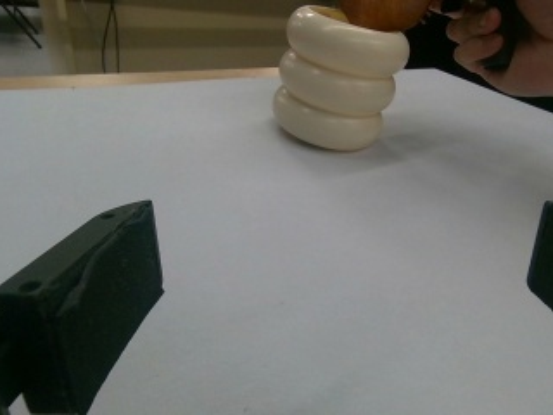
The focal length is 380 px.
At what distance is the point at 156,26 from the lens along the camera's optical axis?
1411 mm

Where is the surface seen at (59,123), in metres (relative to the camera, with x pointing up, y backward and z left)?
(0.065, -0.300, 0.166)

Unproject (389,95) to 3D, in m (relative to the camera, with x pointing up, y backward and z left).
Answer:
(0.094, -0.310, -0.096)

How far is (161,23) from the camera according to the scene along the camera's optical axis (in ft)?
4.63

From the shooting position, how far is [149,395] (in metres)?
0.14

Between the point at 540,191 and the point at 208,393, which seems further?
the point at 540,191

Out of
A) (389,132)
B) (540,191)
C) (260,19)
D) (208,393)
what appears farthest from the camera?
(260,19)

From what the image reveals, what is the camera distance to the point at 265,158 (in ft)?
0.97

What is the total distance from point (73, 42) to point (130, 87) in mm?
1202

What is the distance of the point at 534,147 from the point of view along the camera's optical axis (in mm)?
399

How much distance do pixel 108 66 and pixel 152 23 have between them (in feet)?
0.76

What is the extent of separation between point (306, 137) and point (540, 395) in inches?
9.19

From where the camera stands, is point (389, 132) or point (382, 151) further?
point (389, 132)

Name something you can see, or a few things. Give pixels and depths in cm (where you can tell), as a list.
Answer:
- cup (339, 85): 29.1 cm
- brush (379, 9)

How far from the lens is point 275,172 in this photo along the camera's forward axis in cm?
28.2

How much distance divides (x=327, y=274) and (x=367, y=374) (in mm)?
58

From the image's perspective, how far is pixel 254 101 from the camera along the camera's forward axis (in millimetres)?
403

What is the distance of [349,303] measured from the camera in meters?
0.18
